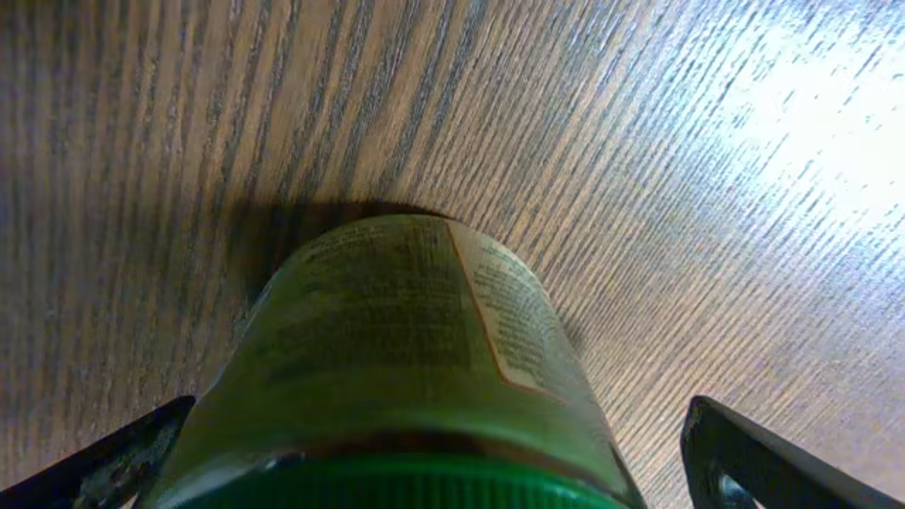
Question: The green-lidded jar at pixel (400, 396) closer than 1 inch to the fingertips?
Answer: No.

